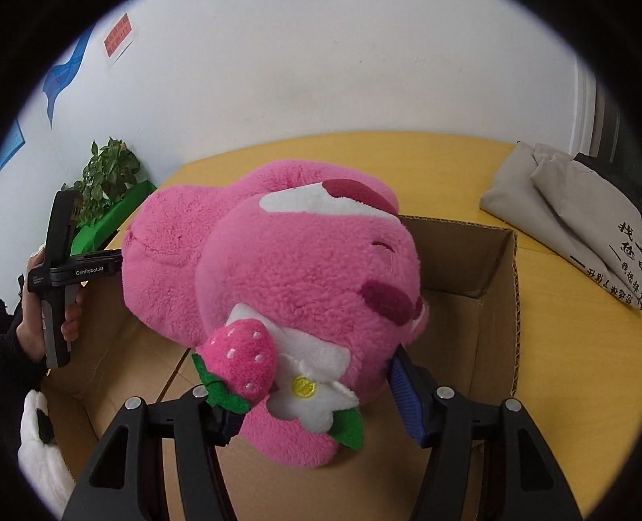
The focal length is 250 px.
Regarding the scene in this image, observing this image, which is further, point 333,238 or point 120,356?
point 120,356

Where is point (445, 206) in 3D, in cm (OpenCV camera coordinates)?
(16.4, -9.5, 29.3)

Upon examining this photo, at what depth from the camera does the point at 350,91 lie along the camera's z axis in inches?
18.89

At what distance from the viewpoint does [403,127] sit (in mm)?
514

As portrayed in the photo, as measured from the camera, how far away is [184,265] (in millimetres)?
152

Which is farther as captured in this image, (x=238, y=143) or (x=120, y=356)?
(x=238, y=143)

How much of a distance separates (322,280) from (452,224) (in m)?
0.11

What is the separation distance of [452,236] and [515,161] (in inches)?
11.95

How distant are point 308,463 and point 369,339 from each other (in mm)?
116

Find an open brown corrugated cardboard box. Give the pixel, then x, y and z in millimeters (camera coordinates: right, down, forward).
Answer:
(473, 273), at (123, -4, 176)

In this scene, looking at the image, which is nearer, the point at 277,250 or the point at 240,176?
the point at 277,250

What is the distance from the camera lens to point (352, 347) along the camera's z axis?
0.09 m

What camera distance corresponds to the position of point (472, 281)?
18.3 cm

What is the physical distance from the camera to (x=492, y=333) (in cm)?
13.9

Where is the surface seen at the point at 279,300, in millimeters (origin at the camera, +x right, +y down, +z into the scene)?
(-16, 9, 92)

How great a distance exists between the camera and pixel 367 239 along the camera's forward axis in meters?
0.10

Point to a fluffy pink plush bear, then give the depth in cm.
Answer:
(281, 261), 9.9 cm

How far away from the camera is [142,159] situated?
835 mm

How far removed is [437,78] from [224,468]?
737mm
